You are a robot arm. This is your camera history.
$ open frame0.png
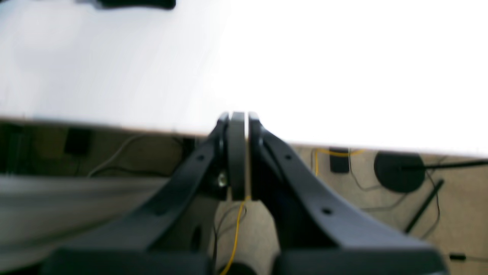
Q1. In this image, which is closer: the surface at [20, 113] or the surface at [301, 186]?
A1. the surface at [301, 186]

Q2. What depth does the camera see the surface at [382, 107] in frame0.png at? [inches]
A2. about 8.4in

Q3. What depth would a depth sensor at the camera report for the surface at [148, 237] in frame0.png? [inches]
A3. about 1.9in

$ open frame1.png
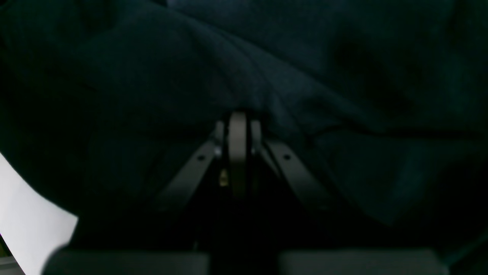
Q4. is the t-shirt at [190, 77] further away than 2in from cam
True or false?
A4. true

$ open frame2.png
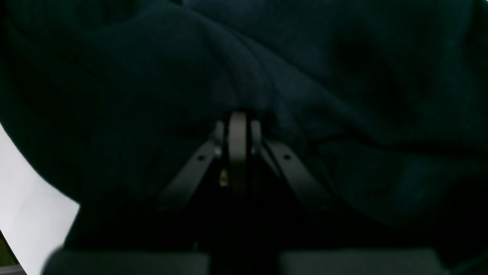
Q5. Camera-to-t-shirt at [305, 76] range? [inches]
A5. about 4.3in

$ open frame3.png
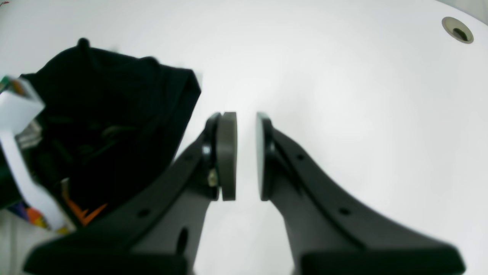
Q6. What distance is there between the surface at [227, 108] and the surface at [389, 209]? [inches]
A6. about 8.9in

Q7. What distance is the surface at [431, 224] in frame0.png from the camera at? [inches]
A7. about 37.3in

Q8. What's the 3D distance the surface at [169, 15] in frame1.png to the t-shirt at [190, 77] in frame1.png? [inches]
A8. about 1.3in

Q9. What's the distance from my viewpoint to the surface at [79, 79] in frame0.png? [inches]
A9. about 8.1in

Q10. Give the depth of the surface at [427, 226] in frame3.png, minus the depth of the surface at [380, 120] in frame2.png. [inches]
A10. 4.7in

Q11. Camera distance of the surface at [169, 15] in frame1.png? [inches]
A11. about 4.2in

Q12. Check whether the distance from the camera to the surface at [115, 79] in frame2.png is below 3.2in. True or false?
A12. false

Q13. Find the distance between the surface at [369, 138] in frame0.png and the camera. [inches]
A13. about 8.1in

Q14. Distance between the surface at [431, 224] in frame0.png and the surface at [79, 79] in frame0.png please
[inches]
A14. about 52.9in

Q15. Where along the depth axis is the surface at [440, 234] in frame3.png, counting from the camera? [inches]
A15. about 8.9in

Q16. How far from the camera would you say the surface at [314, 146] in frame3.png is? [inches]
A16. about 10.4in

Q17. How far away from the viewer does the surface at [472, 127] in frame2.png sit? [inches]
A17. about 4.1in

